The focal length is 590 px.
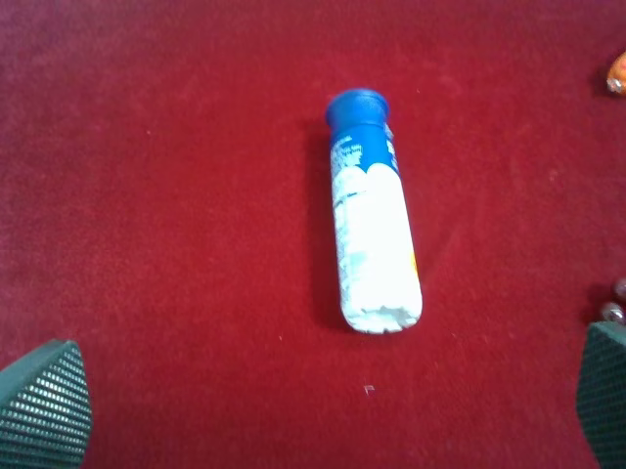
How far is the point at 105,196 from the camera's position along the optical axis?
17.84 inches

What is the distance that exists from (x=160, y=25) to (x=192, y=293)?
0.274 metres

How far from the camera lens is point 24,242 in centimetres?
43.4

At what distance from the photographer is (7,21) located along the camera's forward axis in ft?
1.812

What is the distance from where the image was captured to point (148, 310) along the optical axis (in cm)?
40.5

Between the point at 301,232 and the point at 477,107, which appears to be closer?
the point at 301,232

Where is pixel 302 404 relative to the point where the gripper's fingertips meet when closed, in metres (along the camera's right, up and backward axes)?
(-0.012, -0.076, -0.250)

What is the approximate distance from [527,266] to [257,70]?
10.85 inches

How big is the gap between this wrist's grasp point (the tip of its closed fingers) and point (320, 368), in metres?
0.268

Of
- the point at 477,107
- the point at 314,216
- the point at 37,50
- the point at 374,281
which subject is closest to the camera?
the point at 374,281

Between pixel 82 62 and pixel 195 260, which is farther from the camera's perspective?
pixel 82 62

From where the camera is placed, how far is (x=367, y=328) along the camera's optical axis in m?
0.377

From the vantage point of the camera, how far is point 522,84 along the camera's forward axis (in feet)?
1.649

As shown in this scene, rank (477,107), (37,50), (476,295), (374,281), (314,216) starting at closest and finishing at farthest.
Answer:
1. (374,281)
2. (476,295)
3. (314,216)
4. (477,107)
5. (37,50)

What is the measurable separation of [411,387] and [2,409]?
0.310 meters

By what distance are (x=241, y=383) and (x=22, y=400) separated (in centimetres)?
28.9

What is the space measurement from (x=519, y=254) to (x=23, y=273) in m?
0.347

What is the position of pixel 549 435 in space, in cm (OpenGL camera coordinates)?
(13.8, -11.9, -35.8)

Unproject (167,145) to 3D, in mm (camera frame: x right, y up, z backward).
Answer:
(-118, 73, -478)

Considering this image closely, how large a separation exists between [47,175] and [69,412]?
39.3cm

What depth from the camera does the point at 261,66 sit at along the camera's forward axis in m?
0.520

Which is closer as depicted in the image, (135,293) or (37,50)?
(135,293)

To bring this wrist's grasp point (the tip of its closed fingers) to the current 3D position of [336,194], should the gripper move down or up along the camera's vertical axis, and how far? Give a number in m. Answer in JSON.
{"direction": "up", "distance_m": 0.056}

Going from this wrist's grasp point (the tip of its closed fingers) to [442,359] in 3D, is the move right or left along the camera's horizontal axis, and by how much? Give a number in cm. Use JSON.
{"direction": "right", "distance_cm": 7.7}

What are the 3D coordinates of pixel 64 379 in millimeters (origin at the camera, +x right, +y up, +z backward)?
(-47, -27, -112)

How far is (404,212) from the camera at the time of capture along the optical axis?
1.321 ft

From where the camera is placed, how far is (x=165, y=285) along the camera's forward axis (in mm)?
414
